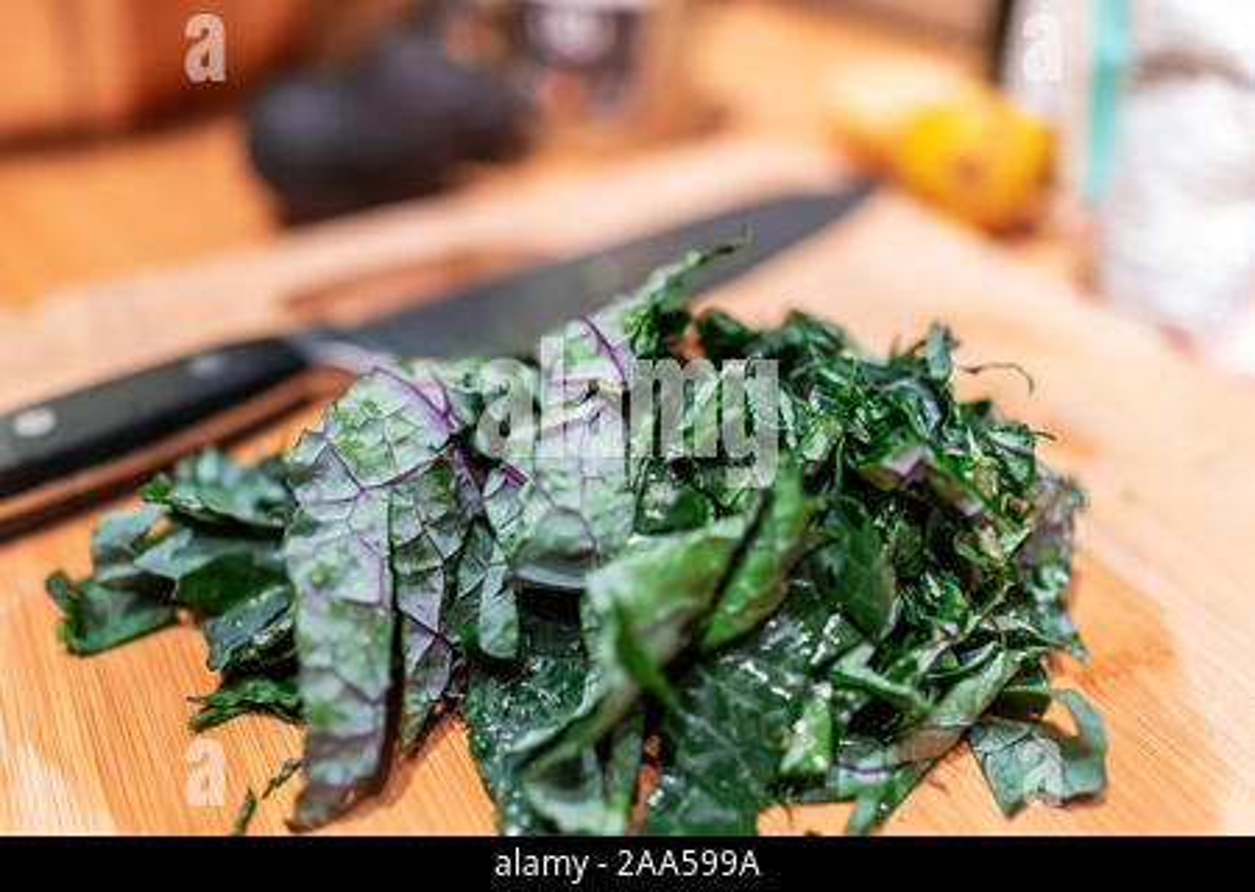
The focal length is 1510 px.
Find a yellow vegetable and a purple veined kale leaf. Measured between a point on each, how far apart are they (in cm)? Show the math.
Yellow vegetable: at (944, 140), depth ~ 61.6 cm
Purple veined kale leaf: at (375, 564), depth ~ 34.4 cm
Difference across the image ~ 24.0 cm
Depth difference = 61.6 - 34.4 = 27.2 cm
Total distance = sqrt(difference across the image**2 + depth difference**2) = sqrt(24.0**2 + 27.2**2) = 36.3 cm
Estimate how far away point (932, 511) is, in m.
0.35
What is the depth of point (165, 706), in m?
0.36
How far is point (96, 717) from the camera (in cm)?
36.0
